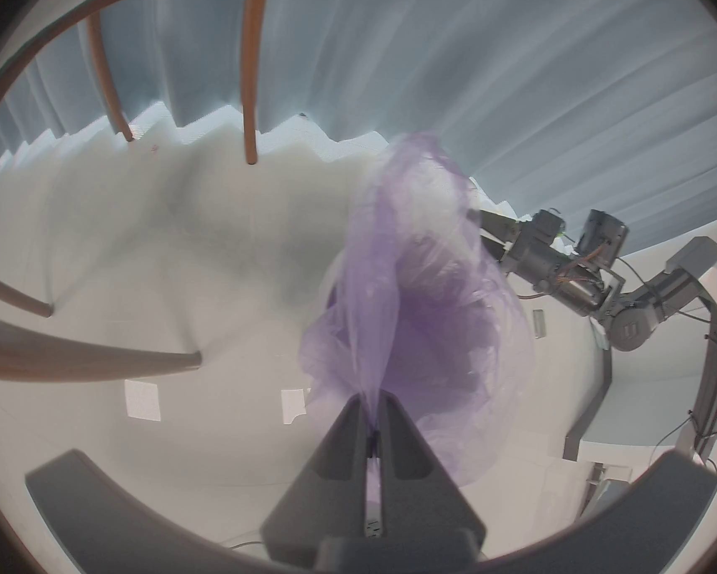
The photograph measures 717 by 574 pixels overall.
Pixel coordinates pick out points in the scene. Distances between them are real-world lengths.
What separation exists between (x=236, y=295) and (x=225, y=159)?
1.019ft

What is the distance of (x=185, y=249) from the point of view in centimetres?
33.9

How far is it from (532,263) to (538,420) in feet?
2.768

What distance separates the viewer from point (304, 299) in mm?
410

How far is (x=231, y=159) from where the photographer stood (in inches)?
15.82

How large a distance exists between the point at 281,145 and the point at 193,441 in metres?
0.648

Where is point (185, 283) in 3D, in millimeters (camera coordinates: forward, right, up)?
(330, -311, 5)

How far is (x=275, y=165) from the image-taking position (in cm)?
44.0

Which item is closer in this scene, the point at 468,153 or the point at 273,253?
the point at 273,253

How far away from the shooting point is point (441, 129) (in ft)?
1.342

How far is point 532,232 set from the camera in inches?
8.35

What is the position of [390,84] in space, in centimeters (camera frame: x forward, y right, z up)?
(35.0, 6.3, 43.1)

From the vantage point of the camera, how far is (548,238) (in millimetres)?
213

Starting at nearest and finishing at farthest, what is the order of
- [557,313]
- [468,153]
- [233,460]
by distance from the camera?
[233,460] < [468,153] < [557,313]

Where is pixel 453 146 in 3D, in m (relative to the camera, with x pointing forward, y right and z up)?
(0.549, 0.287, 0.427)

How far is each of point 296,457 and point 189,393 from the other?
0.223 meters

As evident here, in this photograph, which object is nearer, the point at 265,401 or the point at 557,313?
the point at 265,401

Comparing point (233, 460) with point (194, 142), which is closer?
point (233, 460)

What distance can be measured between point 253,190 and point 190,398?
418mm

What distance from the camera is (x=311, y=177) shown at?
47.0 cm

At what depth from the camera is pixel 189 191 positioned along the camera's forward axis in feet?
1.168

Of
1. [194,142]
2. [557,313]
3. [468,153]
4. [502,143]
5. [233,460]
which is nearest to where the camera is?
[233,460]

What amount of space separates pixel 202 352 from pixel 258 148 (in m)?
0.453
